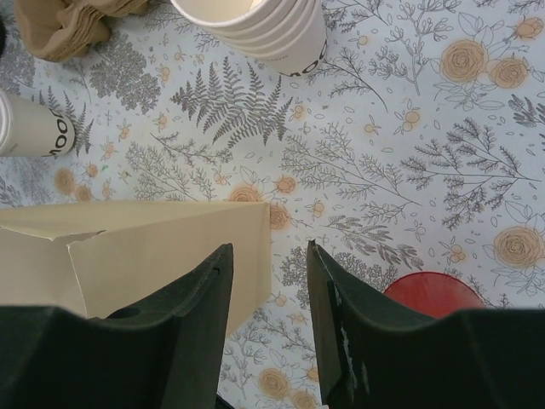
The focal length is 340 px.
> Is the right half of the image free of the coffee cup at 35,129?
yes
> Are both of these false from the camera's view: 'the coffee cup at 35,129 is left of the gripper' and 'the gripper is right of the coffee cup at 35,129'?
no
